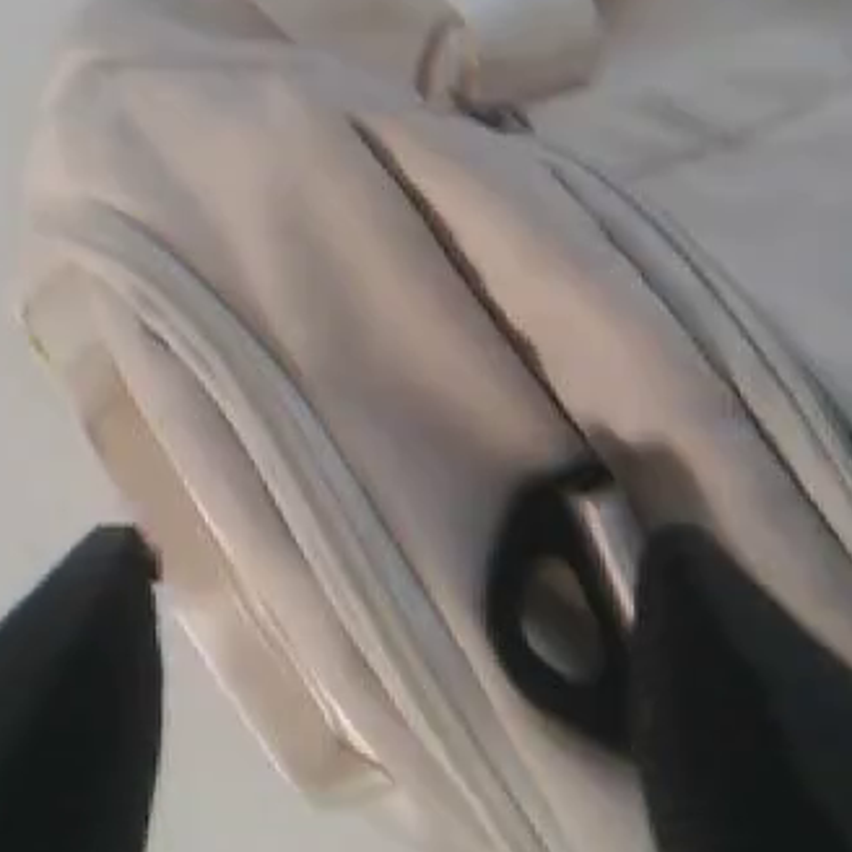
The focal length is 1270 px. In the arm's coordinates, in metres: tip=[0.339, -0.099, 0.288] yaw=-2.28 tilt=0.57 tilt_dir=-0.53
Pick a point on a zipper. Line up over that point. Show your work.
Zipper: at (377, 596)
Spot straight below the gripper: (452, 583)
Gap right in the image ~ -0.011 m
Gap up in the image ~ -0.002 m
Image right, in the arm's axes = (cos(yaw), sin(yaw)) = (cos(-2.28), sin(-2.28)) = (-0.651, -0.759)
Image up, in the arm's axes = (-sin(yaw), cos(yaw)) = (0.759, -0.651)
Move = gap right * image right + gap up * image up = -0.011 * (-0.651, -0.759) + (-0.002) * (0.759, -0.651) = (0.006, 0.010) m
Goal = tip + move = (0.339, -0.099) + (0.006, 0.010) = (0.345, -0.089) m
Distance to move = sqrt(0.006**2 + 0.010**2) = 0.012 m
Already lined up (within 0.02 m)? 0.012 < 0.02, so yes
